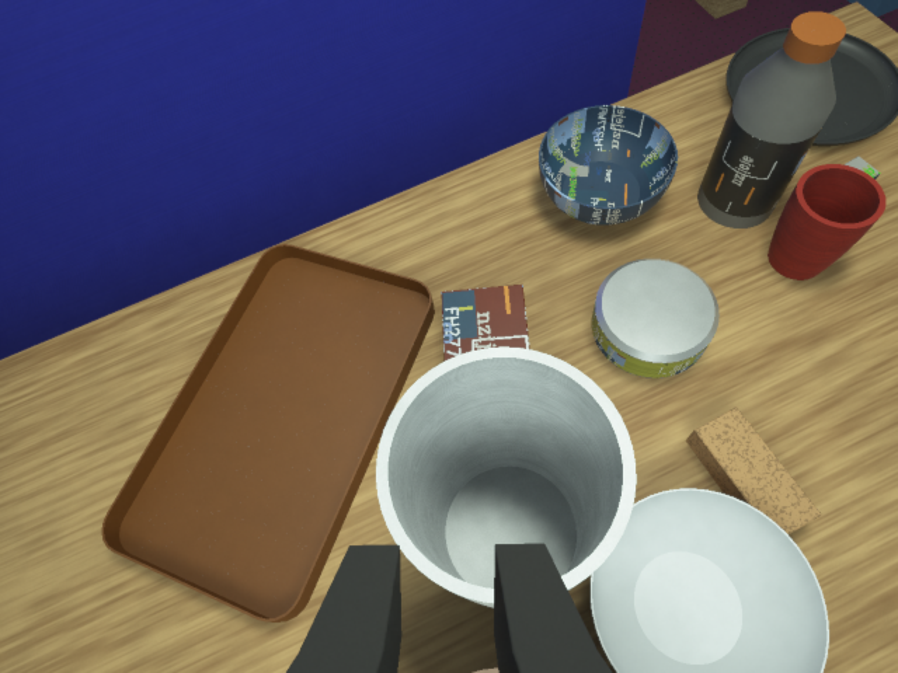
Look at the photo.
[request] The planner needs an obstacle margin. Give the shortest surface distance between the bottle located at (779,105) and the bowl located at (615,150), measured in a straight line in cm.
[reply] 2.6 cm
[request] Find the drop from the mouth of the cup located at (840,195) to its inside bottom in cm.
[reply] 7.1 cm
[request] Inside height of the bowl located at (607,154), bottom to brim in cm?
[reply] 4.3 cm
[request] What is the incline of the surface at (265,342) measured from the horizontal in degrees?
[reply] 0°
